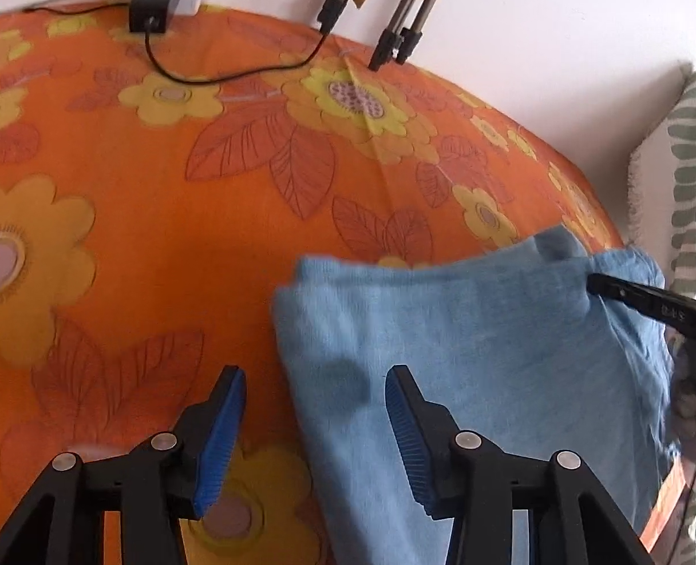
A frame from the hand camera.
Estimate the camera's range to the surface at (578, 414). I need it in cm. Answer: Depth: 17.3 centimetres.
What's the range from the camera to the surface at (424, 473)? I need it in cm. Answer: It's about 7.1 centimetres away.
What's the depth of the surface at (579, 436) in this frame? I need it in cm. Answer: 16.5 centimetres from the camera.
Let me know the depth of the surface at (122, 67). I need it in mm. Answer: That's 186 millimetres.
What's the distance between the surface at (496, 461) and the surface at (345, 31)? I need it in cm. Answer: Around 46.0 centimetres.
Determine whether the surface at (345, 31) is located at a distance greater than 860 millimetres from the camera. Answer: no
